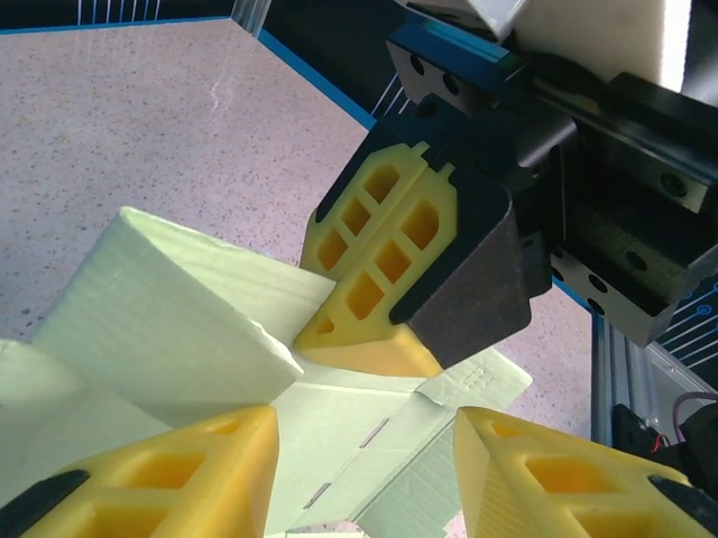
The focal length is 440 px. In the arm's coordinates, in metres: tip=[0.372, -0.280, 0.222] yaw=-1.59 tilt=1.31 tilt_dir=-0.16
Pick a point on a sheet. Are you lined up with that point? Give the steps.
Sheet: at (338, 416)
Going straight down, the gripper lands: below the image
Offset right in the image ≈ 0.021 m
Offset up in the image ≈ 0.034 m
Image right, in the arm's axes = (cos(yaw), sin(yaw)) = (cos(-1.59), sin(-1.59)) = (-0.019, -1.000)
Image up, in the arm's axes = (-sin(yaw), cos(yaw)) = (1.000, -0.019)
Move = offset right × image right + offset up × image up = 0.021 × (-0.019, -1.000) + 0.034 × (1.000, -0.019) = (0.034, -0.022) m
New position = tip + move = (0.372, -0.280) + (0.034, -0.022) = (0.406, -0.302) m
Length of the move = √(0.034² + (-0.022)²) = 0.040 m
Lined up (within 0.02 m)? 0.040 ≥ 0.02, so no
